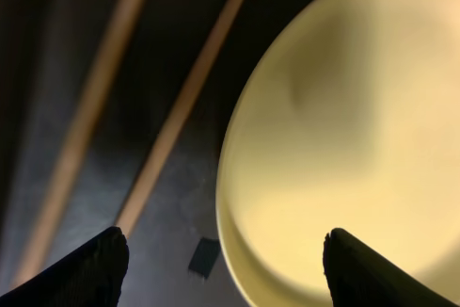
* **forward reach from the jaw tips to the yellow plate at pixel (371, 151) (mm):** 66
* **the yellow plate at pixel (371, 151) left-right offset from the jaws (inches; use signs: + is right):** 3.0
